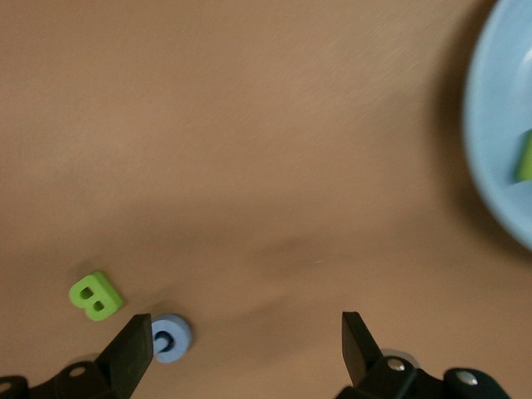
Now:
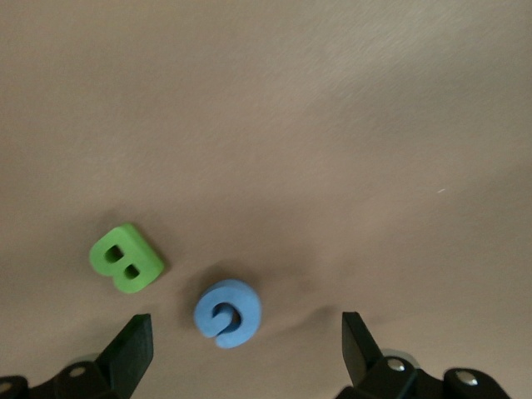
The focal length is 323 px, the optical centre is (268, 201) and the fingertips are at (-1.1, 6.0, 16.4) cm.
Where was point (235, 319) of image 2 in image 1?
[170, 343]
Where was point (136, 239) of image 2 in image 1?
[102, 283]
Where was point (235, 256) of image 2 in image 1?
[172, 298]
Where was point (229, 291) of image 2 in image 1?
[166, 323]
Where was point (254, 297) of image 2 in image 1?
[184, 327]
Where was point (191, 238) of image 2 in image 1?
[142, 283]
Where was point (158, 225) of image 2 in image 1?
[119, 273]
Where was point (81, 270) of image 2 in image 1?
[62, 303]
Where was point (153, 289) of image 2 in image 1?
[114, 318]
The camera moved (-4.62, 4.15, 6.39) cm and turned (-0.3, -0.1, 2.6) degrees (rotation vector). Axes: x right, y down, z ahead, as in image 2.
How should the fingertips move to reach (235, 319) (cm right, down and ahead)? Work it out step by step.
Same point in image 1: (170, 343)
Lens distortion: small
With the camera's turn undone = (170, 343) rotated by (0.3, 0.1, -2.6) degrees = (177, 345)
Parallax in x = 177 - 235 = -58 px
Pixels from centre = 177 - 268 = -91 px
Depth = (focal length · move right - pixels from centre · move ahead) / parallax = (323 · (-4.62) - (-91) · 6.39) / (-58) = (-1492.26 - (-581.49)) / (-58) = -910.77 / (-58) = 15.7 cm
Right of the camera = (x - centre x) · depth / focal length = (235 - 268) · 15.7 / 323 = -1.6 cm
Down from the camera = (y - centre y) · depth / focal length = (319 - 201) · 15.7 / 323 = 5.7 cm
From the fingertips = (right, down, depth) - fingertips = (-1.6, 5.7, 15.7) - (-1.1, 6.0, 16.4) = (-0.5, -0.3, -0.7) cm
Between the fingers? yes
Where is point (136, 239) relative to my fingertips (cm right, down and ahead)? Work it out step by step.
Same point in image 1: (102, 283)
Lens distortion: small
With the camera's turn undone = (102, 283) rotated by (0.3, 0.1, -2.6) degrees = (107, 289)
Parallax in y = 289 - 239 = 50 px
Pixels from centre = 289 - 201 = 88 px
Depth = (focal length · move down - pixels from centre · move ahead) / parallax = (323 · 4.15 - 88 · 6.39) / 50 = (1340.45 - 562.32) / 50 = 778.13 / 50 = 15.6 cm
Right of the camera = (x - centre x) · depth / focal length = (136 - 268) · 15.6 / 323 = -6.4 cm
Down from the camera = (y - centre y) · depth / focal length = (239 - 201) · 15.6 / 323 = 1.8 cm
From the fingertips = (right, down, depth) - fingertips = (-6.4, 1.8, 15.6) - (-1.1, 6.0, 16.4) = (-5.3, -4.2, -0.8) cm
Between the fingers? no
